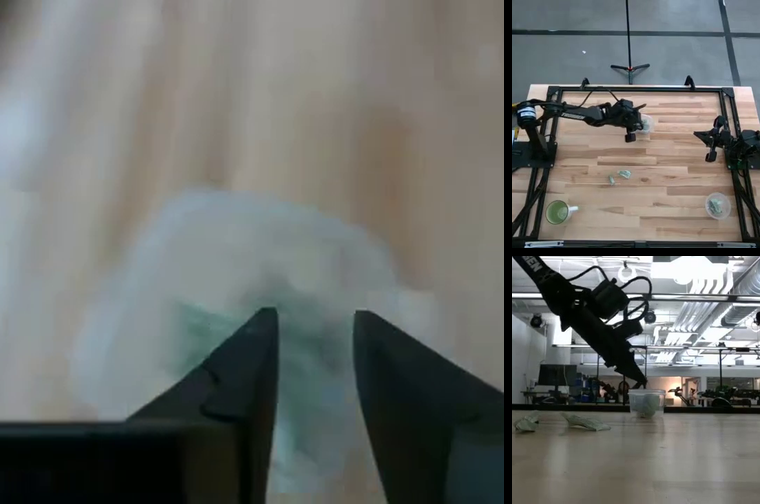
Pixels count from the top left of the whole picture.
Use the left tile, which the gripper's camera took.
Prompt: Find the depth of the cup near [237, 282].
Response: about 20.3 cm

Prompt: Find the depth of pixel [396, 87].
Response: about 24.1 cm

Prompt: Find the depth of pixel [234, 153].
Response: about 24.1 cm

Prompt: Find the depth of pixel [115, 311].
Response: about 21.0 cm

